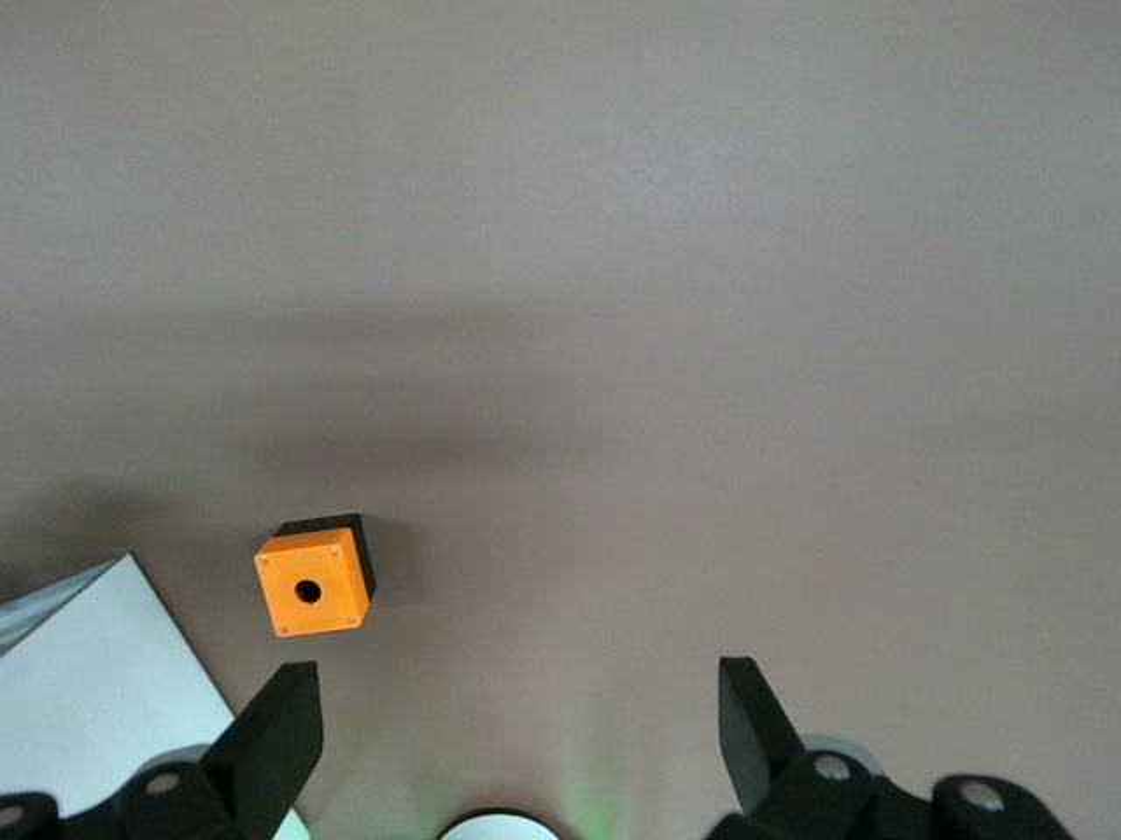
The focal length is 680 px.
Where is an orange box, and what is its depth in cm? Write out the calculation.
Position in the image: (312, 567)
Opposite edges: (305, 521), (327, 630)
Span in pixels = sqrt((327 - 305)^2 + (630 - 521)^2) = 111 px
Physical span: about 9.6 cm
Depth = focal length * physical span / span in pixels = 680 * 9.6 / 111 = 58.8 cm
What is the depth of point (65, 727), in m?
0.474
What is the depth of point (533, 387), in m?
0.574
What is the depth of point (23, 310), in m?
0.547
